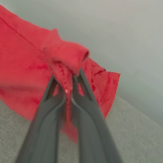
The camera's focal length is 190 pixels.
**Is the surface at (x=161, y=101) less than 80 centimetres away from where the picture was taken?
A) Yes
B) No**
A

**Is the surface at (x=11, y=115) less than 29 centimetres away from where the picture was taken?
A) No
B) Yes**
B

**Is the surface at (x=132, y=128) less than 54 centimetres away from where the picture was taken?
A) Yes
B) No**
A

**Is the surface at (x=115, y=41) less than 20 centimetres away from where the picture was taken?
A) No
B) Yes**
A

**Is the surface at (x=96, y=8) less than 70 centimetres away from where the picture was taken?
A) No
B) Yes**
B

**Is the surface at (x=18, y=126) less than 15 centimetres away from where the picture was taken?
A) No
B) Yes**
A

